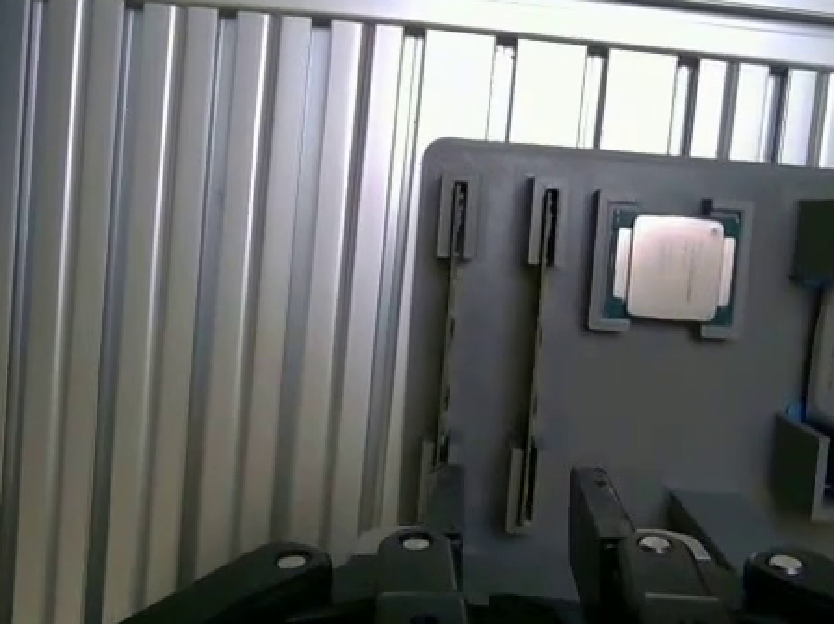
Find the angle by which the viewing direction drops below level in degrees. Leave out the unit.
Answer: 84
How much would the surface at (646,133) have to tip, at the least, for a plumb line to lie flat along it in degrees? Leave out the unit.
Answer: 90
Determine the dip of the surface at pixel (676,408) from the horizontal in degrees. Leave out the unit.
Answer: 0
